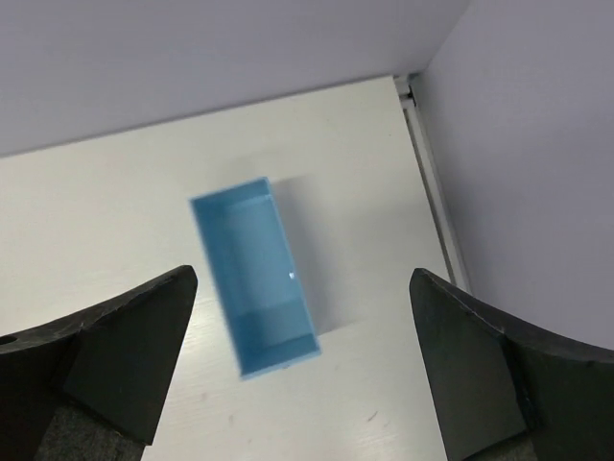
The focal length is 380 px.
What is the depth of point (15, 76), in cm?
28.2
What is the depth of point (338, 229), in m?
0.419
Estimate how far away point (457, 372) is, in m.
0.099
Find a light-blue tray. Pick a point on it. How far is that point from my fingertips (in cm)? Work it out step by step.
Where the fingertips would meet: pixel (300, 276), depth ≈ 14.9 cm
Light-blue tray: pixel (280, 357), depth ≈ 34.8 cm
Ahead = object depth − fingertip depth = 34.8 − 14.9 = 19.9 cm
Right of the fingertips ≈ -2.6 cm
Down from the fingertips ≈ 10.1 cm
Total distance = √(ahead² + right² + down²) = √(19.9² + (-2.6)² + 10.1²) = 22.5 cm
